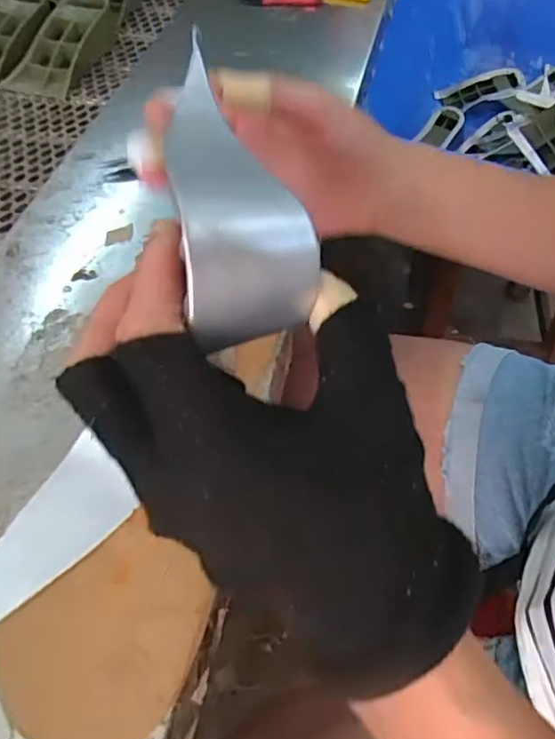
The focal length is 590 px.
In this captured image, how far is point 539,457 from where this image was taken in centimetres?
44.8

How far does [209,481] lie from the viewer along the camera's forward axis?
15.9 centimetres

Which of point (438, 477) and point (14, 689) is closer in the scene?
point (14, 689)

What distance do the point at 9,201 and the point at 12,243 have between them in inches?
3.48

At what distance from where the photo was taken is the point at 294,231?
18.5cm

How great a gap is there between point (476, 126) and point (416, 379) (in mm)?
509

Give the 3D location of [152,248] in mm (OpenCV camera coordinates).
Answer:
(-37, -38, 179)

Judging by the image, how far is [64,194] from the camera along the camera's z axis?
485mm

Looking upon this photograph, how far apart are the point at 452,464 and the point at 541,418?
8.0 centimetres

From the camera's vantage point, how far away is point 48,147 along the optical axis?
21.88 inches

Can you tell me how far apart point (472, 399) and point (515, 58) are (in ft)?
2.524

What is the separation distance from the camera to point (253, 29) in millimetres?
610

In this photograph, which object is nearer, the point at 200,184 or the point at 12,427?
the point at 200,184

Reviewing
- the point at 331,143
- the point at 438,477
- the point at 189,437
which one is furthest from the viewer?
the point at 438,477

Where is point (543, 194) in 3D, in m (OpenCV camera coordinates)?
(0.155, -0.102, 0.313)

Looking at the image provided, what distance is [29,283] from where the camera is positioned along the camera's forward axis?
1.447 feet

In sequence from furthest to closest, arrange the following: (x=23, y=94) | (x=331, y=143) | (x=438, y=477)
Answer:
(x=23, y=94) → (x=438, y=477) → (x=331, y=143)

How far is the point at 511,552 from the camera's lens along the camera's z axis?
0.461 metres

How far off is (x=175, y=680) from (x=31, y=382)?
19.9 cm

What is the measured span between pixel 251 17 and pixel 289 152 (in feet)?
1.437

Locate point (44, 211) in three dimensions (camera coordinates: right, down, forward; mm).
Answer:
(-182, -129, 473)

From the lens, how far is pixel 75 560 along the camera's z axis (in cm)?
33.3

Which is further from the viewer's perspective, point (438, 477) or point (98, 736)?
point (438, 477)
